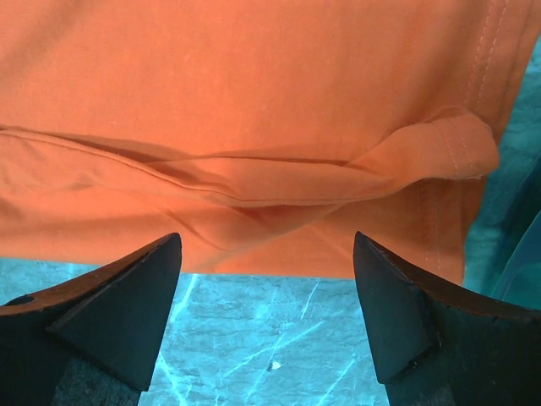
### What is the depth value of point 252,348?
The depth is 0.240 m.

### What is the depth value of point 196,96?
The depth is 0.177 m.

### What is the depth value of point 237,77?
The depth is 0.171 m.

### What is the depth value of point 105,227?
The depth is 0.209 m.

